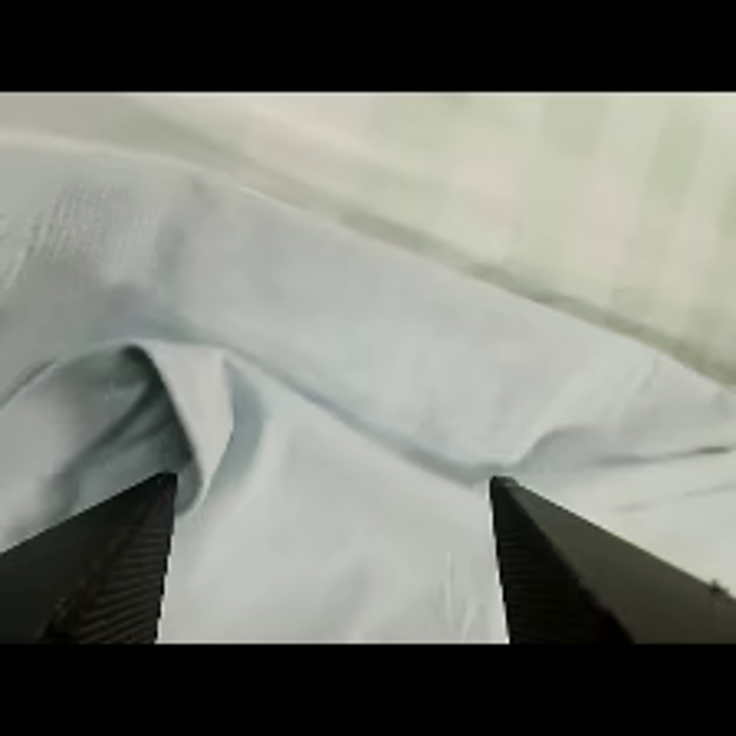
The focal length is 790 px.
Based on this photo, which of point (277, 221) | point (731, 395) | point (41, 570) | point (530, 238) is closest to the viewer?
point (41, 570)

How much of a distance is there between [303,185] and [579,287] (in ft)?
0.49

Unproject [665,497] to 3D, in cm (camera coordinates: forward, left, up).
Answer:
(44.2, -18.0, -6.6)

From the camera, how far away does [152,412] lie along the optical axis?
0.22m

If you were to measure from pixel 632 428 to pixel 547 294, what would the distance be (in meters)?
0.12

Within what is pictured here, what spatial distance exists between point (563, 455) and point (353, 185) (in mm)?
182

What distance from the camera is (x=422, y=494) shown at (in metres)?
0.30

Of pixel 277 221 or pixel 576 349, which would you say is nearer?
pixel 277 221

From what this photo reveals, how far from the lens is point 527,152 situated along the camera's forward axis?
284 mm

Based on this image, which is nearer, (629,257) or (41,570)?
(41,570)

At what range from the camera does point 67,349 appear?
0.647 ft

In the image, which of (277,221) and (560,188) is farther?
(560,188)

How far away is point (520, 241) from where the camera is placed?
0.30 m

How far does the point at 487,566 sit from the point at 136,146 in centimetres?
23.6

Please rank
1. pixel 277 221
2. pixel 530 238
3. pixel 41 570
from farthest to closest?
pixel 530 238 > pixel 277 221 > pixel 41 570

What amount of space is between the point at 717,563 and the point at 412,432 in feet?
1.08

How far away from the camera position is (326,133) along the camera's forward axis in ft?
0.74

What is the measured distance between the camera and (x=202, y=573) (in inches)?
9.72

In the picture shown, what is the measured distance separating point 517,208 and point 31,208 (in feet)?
0.57

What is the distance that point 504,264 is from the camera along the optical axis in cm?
29.3

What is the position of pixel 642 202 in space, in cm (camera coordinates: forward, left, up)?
(33.9, -12.9, 7.7)

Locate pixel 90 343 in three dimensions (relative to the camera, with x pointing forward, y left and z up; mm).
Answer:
(201, 64, 10)

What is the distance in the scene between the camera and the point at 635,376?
0.38 metres
